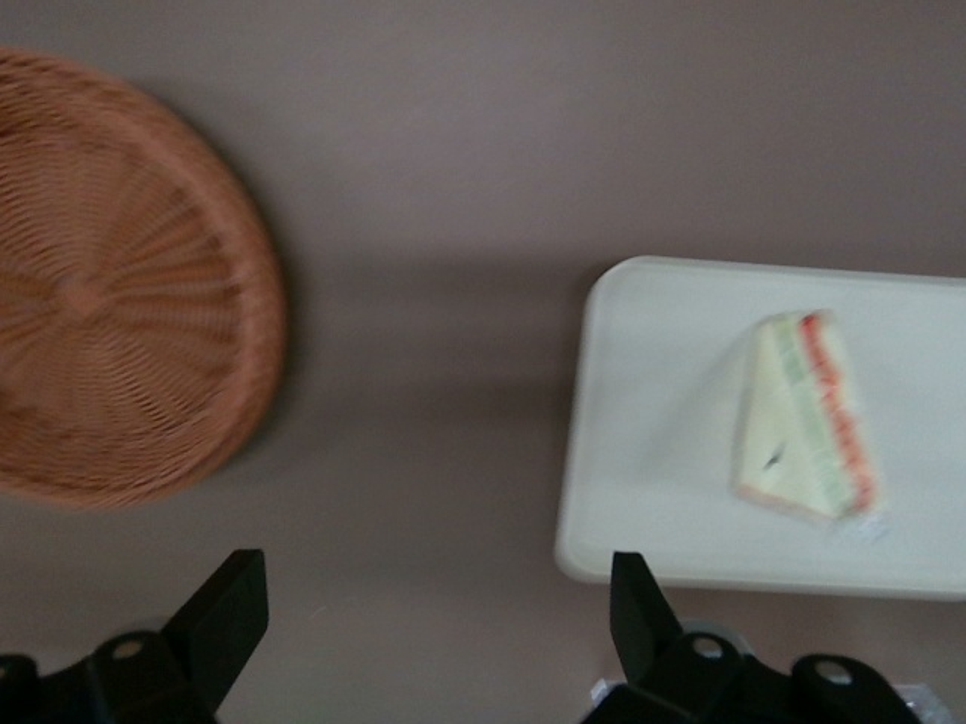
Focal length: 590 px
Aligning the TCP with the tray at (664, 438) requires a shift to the right.
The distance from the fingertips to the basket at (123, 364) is 0.368 m.
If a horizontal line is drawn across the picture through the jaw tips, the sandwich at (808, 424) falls above it.
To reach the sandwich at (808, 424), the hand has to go right.
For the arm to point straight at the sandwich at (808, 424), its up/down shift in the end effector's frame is 0.034 m down.
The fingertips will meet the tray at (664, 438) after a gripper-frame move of 0.153 m right, 0.050 m down and 0.290 m forward.
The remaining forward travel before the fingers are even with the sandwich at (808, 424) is 0.271 m.
